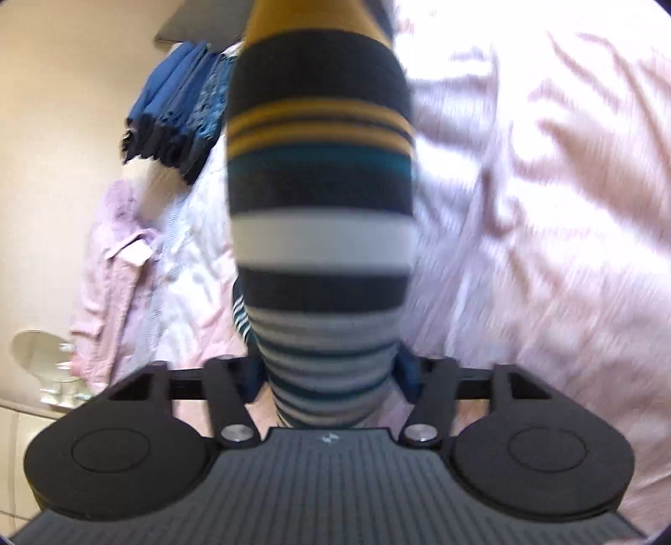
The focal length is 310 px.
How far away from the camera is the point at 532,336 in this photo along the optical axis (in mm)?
126

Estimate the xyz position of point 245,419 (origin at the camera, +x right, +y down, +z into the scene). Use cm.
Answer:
(-2.2, 3.4, 6.7)

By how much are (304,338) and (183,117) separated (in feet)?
2.461

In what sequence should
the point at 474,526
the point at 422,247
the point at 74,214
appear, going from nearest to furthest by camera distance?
1. the point at 474,526
2. the point at 422,247
3. the point at 74,214

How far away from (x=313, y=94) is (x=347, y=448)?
82 mm

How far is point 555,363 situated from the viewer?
0.114 m

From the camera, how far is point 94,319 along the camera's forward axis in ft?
2.510

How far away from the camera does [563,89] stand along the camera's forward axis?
12.2 cm

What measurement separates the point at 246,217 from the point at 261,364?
51 mm

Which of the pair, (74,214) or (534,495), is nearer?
(534,495)

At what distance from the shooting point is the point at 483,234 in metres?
0.157

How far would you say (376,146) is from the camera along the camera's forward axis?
0.245ft

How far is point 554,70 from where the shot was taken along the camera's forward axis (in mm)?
126

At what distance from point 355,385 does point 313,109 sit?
0.080 metres

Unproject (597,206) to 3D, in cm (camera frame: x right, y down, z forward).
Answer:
(12.6, -3.5, 10.9)

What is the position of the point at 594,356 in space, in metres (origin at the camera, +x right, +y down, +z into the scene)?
(0.114, 0.034, 0.100)

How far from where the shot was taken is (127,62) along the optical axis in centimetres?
90.9

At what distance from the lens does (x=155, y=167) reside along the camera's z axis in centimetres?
86.5

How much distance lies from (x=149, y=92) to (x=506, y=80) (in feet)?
2.504

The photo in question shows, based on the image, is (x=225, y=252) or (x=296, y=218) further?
(x=225, y=252)

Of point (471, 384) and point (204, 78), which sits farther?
point (204, 78)

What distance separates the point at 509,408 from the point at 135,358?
2.985 feet

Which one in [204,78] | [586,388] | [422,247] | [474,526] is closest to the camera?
[474,526]
